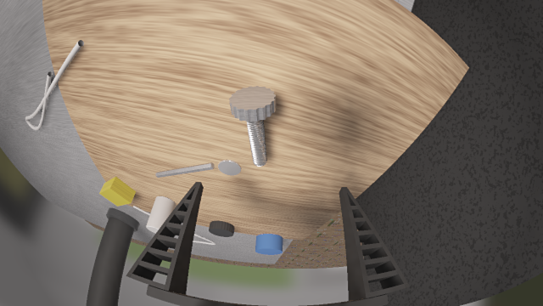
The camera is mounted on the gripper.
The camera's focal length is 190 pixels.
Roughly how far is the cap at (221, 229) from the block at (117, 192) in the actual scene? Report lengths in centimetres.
17.4 centimetres

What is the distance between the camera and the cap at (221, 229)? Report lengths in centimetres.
Close to 29.0 centimetres.

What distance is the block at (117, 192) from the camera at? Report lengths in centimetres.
Roughly 21.8 centimetres.

